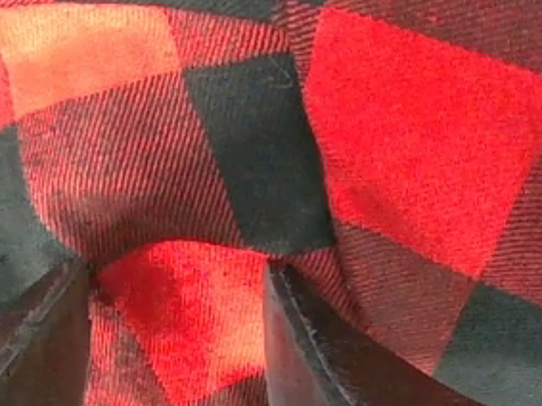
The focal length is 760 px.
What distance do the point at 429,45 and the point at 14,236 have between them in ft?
0.296

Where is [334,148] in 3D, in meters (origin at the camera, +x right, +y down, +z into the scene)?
(0.010, -0.009, 0.120)

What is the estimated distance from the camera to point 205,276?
14.0cm

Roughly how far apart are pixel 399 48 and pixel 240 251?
0.048 metres

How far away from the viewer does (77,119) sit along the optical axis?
5.11 inches

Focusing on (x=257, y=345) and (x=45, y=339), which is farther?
(x=257, y=345)

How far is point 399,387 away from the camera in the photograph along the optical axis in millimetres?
86

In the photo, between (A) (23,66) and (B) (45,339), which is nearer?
(B) (45,339)

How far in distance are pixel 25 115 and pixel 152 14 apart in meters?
0.035

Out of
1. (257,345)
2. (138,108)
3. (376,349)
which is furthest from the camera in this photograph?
(257,345)

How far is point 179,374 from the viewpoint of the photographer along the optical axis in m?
0.149

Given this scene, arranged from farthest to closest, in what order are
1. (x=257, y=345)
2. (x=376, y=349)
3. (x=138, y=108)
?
1. (x=257, y=345)
2. (x=138, y=108)
3. (x=376, y=349)

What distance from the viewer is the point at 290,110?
120mm

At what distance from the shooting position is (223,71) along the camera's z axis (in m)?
0.118

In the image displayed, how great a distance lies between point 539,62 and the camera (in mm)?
106

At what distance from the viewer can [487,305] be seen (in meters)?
0.128

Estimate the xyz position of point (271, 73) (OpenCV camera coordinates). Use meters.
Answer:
(0.000, -0.020, 0.117)

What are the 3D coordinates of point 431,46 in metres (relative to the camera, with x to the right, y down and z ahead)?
(0.023, -0.022, 0.109)

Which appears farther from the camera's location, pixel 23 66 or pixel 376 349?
pixel 23 66

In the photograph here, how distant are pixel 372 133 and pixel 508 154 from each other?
0.020 meters

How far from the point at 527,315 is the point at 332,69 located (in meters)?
0.052

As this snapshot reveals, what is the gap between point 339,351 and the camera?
98mm

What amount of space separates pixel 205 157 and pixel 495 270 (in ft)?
0.164
